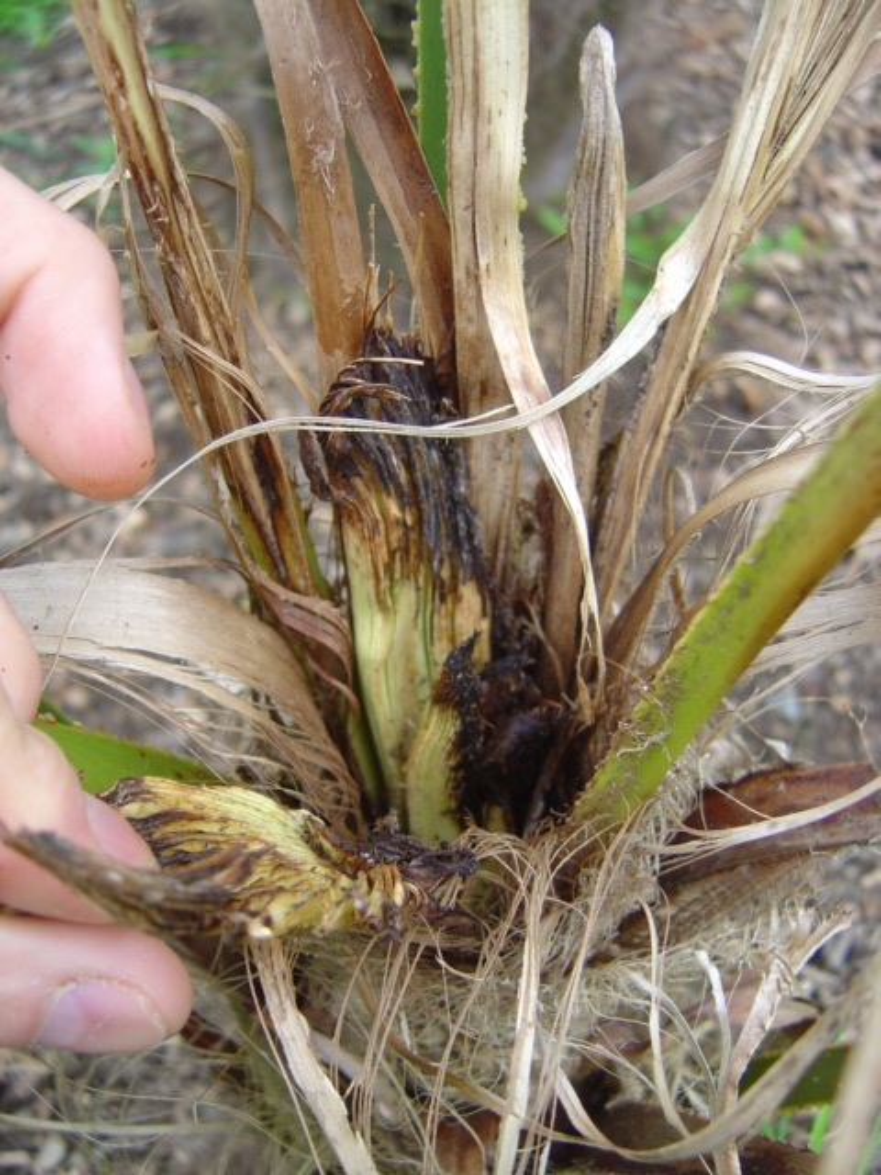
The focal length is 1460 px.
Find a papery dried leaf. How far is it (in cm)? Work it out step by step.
Position in the image: (584, 331)
Edge pixels: (557, 694), (606, 33)
Span in pixels = √((606 - 557)² + (694 - 33)²) = 663 px
Real span ≈ 9.0 cm
Depth = focal length × real span / span in pixels = 1460 × 9.0 / 663 = 19.8 cm
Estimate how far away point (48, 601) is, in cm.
21.0
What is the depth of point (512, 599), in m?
0.231
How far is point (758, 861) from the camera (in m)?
0.216
